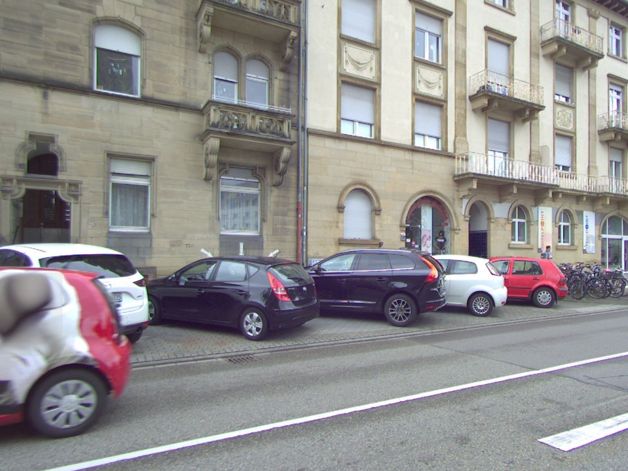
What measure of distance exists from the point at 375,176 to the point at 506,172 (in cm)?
790

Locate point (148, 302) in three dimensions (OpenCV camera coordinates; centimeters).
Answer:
(-160, 62, 433)

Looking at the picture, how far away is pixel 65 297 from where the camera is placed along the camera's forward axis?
395 centimetres

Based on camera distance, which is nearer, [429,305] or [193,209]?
[429,305]

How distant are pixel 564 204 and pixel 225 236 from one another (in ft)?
59.0

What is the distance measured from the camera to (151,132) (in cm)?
1319

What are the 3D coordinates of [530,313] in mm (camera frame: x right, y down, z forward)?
(5692, 1955, 10952)

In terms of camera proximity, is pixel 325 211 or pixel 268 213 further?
pixel 325 211

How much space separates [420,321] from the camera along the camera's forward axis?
979 cm

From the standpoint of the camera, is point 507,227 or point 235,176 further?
point 507,227

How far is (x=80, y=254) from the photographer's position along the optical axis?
22.9 feet

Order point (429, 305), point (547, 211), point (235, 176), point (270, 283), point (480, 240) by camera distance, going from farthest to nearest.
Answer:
point (547, 211), point (480, 240), point (235, 176), point (429, 305), point (270, 283)

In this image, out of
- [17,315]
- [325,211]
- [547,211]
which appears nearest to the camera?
[17,315]

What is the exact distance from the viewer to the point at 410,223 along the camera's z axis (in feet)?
71.9

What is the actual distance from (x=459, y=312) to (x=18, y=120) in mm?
12290

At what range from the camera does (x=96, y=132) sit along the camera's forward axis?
12.5 m

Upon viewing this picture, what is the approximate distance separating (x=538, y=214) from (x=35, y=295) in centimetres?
2183

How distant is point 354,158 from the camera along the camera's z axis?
640 inches

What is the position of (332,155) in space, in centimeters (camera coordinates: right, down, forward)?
(71, -281, 1585)

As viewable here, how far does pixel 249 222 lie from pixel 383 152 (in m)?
5.89

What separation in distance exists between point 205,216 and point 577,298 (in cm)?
1242

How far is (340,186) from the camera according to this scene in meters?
16.0

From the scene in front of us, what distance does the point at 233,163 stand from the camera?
47.2 ft
